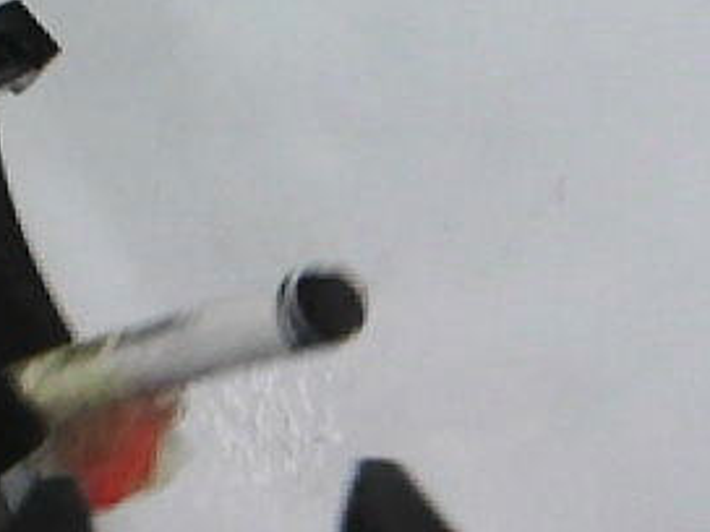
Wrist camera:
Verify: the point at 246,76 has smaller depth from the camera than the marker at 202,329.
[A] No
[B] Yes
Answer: [A] No
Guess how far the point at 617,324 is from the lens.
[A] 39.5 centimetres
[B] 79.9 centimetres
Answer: [A] 39.5 centimetres
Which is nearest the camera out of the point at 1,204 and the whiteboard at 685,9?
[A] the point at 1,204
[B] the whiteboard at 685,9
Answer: [A] the point at 1,204
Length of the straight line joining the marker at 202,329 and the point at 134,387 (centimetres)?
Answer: 1.9 centimetres
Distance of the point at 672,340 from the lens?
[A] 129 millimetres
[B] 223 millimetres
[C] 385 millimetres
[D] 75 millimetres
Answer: [C] 385 millimetres
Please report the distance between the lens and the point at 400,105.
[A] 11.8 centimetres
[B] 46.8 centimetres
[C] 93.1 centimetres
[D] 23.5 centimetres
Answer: [B] 46.8 centimetres
